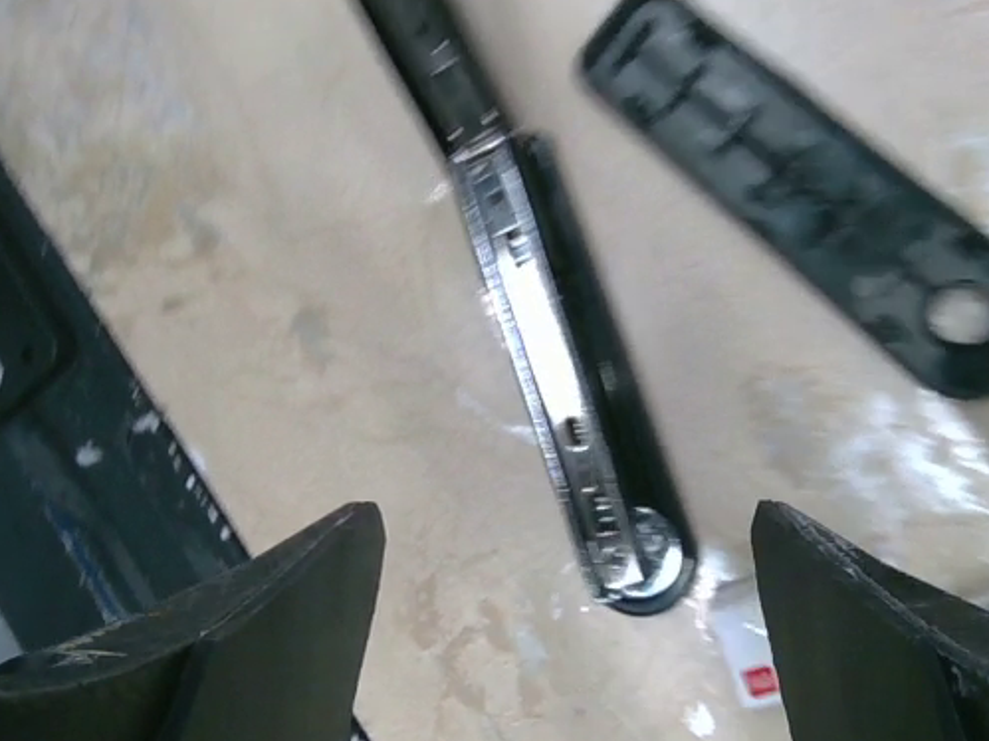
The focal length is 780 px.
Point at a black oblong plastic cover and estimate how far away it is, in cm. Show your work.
Location: (867, 234)
Edges: (775, 248), (862, 140)
Size in the image = √((862 − 775)² + (248 − 140)²) = 139 px
Real size ≈ 3.7 cm
Distance = focal length × real size ÷ size in the image = 780 × 3.7 ÷ 139 = 20.8 cm
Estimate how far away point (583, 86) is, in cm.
24.0
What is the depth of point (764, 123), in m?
0.224
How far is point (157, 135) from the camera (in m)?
0.285
